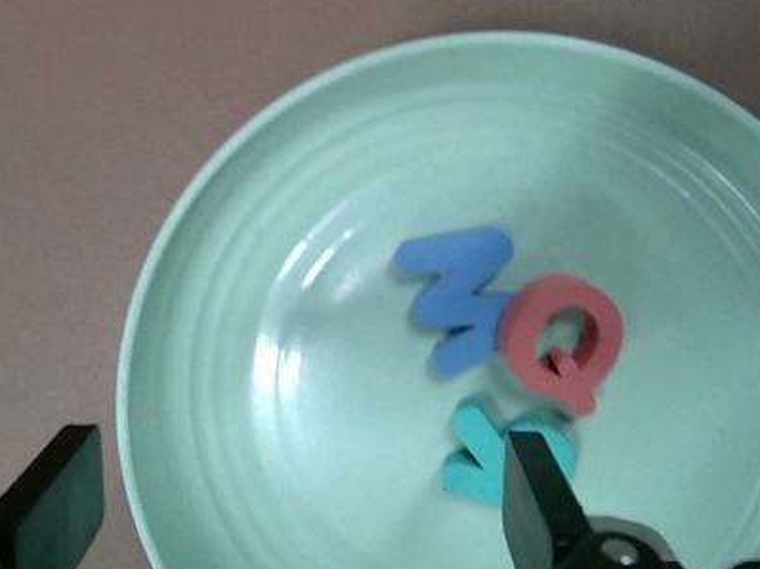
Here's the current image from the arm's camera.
**With a dark bar growing down from the image's top, would the blue letter at [455, 293] stay uncovered longer than the teal letter at [484, 453]?**
No

**Treating the picture as a map oriented with south at the top, which is further south: the teal letter at [484, 453] or the blue letter at [455, 293]?**
The blue letter

